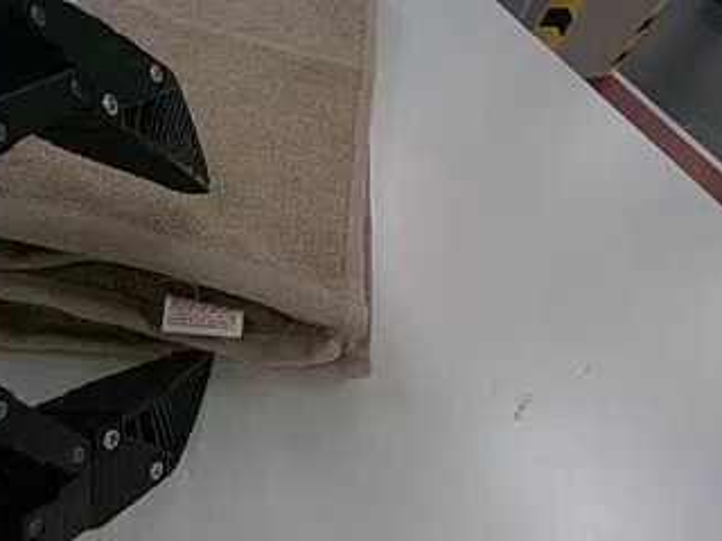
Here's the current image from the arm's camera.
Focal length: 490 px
- Where in the image can you see a small white label?
= x=201, y=318
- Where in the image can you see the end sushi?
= end sushi not found
